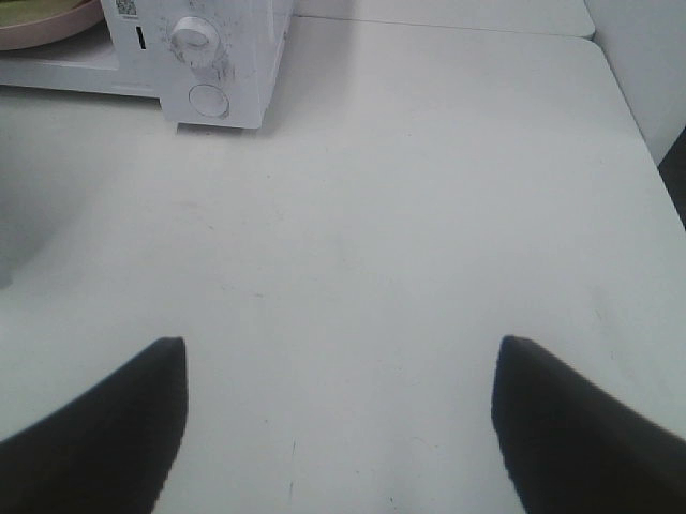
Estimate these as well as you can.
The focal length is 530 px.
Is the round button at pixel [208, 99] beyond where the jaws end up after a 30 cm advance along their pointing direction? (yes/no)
yes
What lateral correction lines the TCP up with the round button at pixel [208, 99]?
11.4 cm left
